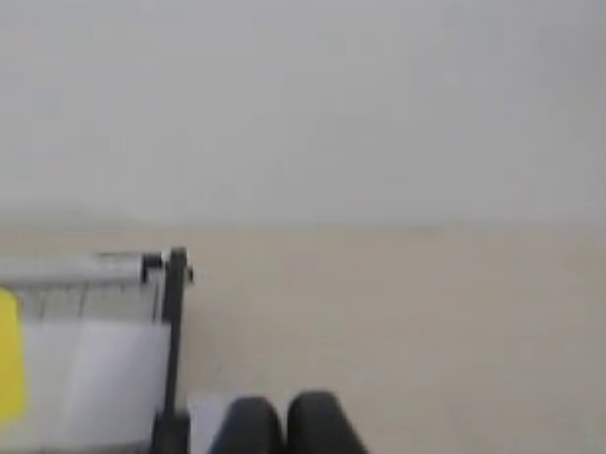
Who's closer to the camera, point (130, 295) or point (567, 26)?
=> point (130, 295)
depth of point (483, 270)
(in millimetres) Digits only.
=> 646
Which is farther from the spot the photo was taken from, point (603, 423) or point (211, 34)?
=> point (211, 34)
For this image, determine the depth of point (471, 6). (in millimetres) Digits only.
=> 630
What distance is point (81, 225) from the camera at, in millimetres? Digits only.
=> 691
Distance, point (603, 423) to point (471, 6), in millimetres? Digits only.
=> 280
Distance, point (567, 26) to point (81, 225), in millimetres? Digits only.
=> 360
How far are point (483, 270) and point (211, 34) from each other, in millimetres? Digits only.
=> 237
